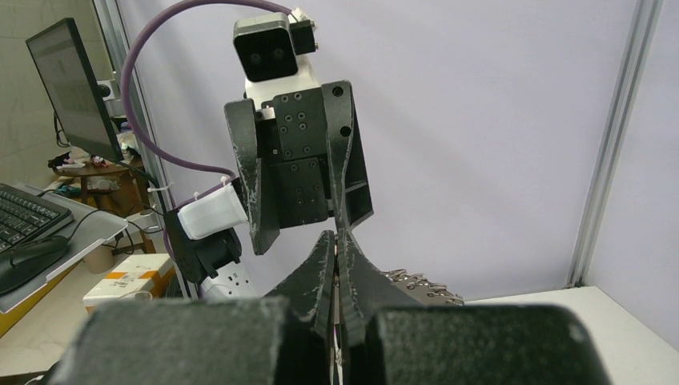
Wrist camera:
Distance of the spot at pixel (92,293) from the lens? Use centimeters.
The camera is 122.5 cm from the spot at pixel (92,293).
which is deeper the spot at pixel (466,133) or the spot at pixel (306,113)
The spot at pixel (466,133) lies farther out.
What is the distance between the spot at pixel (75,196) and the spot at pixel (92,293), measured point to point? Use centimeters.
Roughly 182.0 cm in a straight line.
